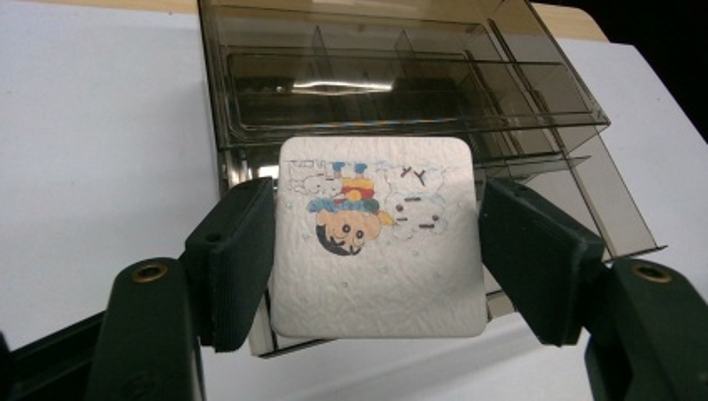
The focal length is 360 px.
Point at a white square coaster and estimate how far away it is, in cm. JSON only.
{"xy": [376, 269], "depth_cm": 9.5}
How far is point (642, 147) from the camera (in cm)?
40.6
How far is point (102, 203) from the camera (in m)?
0.218
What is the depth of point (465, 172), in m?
0.105
